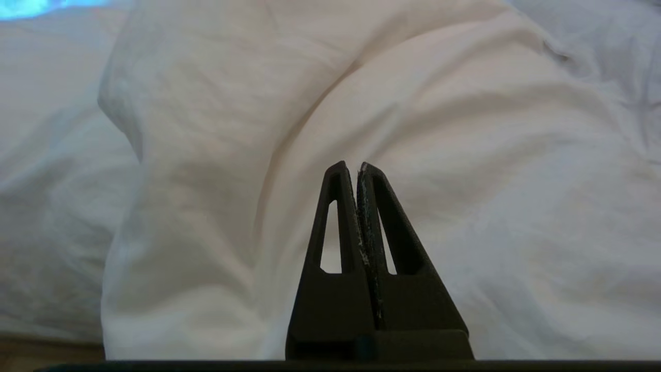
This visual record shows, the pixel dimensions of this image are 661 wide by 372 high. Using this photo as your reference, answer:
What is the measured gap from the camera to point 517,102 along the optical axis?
22.8 cm

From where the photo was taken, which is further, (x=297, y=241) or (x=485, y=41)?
(x=485, y=41)

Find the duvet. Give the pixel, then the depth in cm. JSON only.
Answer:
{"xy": [217, 155], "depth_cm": 19.1}

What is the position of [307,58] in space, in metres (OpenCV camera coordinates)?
(-0.015, -0.079, 0.207)

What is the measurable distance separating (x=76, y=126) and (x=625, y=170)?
401 millimetres

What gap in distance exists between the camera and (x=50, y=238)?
276 mm

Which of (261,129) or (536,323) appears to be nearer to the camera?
(536,323)

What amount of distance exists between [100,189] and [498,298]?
287 mm

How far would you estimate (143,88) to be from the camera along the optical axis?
189 mm

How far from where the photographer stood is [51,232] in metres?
0.274

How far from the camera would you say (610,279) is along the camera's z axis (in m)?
0.163

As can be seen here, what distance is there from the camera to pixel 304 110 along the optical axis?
0.208m

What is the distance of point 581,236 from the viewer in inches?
6.86

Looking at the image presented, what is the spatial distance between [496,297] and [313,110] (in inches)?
5.87

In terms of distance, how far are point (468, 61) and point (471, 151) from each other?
76 mm

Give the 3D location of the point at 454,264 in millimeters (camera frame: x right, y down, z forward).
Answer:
(68, 43, 185)

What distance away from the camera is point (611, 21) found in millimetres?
440
